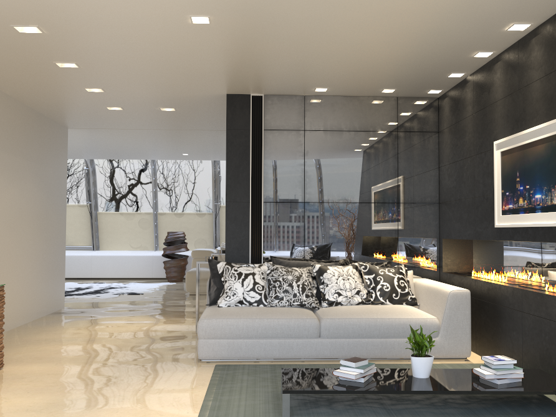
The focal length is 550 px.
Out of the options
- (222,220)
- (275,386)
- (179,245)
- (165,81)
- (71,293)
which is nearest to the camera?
(275,386)

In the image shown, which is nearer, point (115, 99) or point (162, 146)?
point (115, 99)

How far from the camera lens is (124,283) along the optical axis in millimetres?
12970

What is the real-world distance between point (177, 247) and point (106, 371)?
8623 millimetres

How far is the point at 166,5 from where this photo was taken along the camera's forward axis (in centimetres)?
408

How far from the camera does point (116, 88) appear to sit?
21.2 feet

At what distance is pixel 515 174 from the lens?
480 cm

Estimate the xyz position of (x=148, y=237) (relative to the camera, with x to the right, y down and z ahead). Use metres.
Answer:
(-3.39, 0.75, 14.48)

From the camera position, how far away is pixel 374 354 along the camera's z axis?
17.2 ft

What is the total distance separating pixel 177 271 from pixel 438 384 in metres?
10.3

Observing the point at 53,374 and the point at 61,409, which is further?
the point at 53,374

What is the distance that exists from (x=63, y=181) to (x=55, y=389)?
5.12 m

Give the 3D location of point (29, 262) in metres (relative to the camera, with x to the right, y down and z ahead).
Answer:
(-3.35, 0.73, 7.46)

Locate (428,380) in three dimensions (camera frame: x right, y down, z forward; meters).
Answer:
(1.06, 1.21, 3.89)

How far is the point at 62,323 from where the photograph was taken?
7345 mm

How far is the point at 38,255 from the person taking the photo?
7792 millimetres

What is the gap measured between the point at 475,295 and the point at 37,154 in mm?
5978

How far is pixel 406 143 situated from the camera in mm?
6778

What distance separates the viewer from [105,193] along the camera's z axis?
14.2m

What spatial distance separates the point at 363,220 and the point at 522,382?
312 centimetres

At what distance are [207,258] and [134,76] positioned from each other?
2.27 meters

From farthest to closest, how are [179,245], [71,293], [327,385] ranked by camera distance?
[179,245] → [71,293] → [327,385]

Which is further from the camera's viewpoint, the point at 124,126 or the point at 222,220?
the point at 222,220
